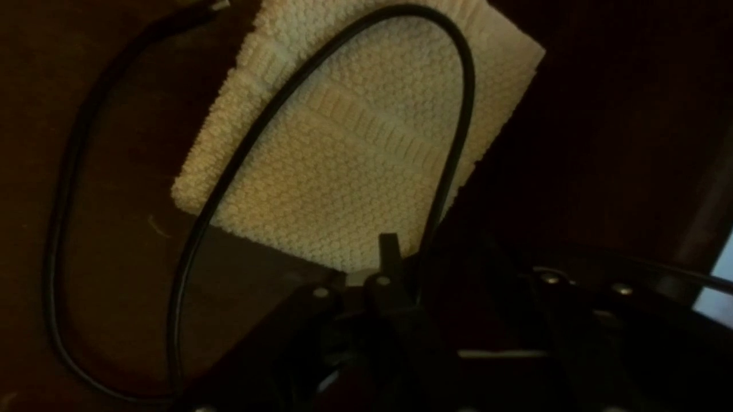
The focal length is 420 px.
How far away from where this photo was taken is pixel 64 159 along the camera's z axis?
160 mm

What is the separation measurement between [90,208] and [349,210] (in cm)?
10.6

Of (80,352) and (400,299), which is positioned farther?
(80,352)

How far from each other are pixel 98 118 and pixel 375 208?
0.118 m

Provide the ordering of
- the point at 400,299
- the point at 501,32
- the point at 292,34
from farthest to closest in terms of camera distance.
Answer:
the point at 501,32 > the point at 292,34 > the point at 400,299

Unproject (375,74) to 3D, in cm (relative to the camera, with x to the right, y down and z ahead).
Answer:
(0.3, -5.6, 17.7)

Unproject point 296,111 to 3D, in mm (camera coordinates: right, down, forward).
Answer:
(-29, -40, 172)

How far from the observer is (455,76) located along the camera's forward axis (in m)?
0.184

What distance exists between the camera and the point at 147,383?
0.206m

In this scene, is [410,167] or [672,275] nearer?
[672,275]

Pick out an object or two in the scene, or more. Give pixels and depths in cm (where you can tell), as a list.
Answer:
- cloth (344, 172): 18.6 cm
- cable (469, 86)

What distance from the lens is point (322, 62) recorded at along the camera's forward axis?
0.168 meters

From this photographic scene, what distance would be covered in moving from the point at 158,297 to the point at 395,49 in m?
0.153

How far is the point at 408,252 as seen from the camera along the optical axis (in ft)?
0.700

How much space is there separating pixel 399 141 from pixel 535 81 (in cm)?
8.5

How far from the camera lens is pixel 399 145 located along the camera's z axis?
0.192 m

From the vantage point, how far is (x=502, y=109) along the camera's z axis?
198 mm

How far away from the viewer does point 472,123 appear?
19.6cm
